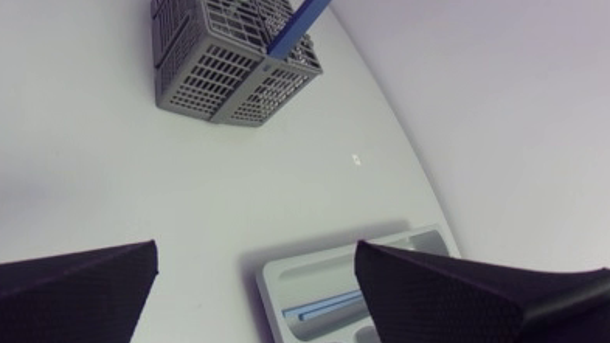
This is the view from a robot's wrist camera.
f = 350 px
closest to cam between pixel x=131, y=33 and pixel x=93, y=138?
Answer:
pixel x=93, y=138
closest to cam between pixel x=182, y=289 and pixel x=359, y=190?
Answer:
pixel x=182, y=289
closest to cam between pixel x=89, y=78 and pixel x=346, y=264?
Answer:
pixel x=89, y=78
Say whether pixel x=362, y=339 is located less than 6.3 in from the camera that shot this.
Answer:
no
